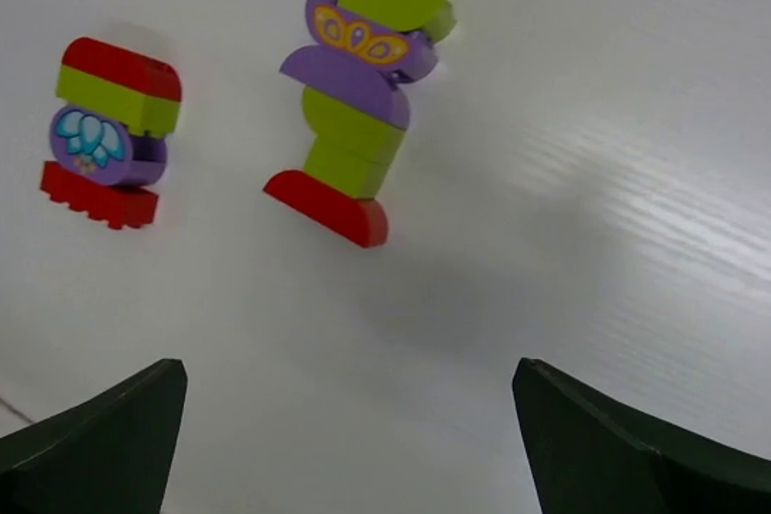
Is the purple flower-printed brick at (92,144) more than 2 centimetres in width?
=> Yes
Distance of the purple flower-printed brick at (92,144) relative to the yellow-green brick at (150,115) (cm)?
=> 3.9 centimetres
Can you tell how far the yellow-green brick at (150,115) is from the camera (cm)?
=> 31.5 centimetres
